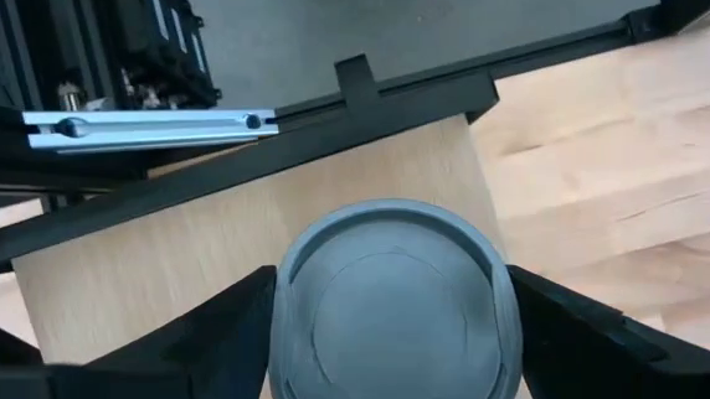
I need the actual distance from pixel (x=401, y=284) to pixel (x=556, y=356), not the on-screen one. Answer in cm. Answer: 3.7 centimetres
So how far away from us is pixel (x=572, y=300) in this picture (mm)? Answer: 83 millimetres
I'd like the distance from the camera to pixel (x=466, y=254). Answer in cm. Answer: 10.2 centimetres
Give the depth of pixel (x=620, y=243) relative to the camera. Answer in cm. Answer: 29.9 centimetres
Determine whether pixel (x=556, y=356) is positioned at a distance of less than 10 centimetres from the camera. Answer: Yes
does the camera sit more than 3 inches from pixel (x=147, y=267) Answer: Yes
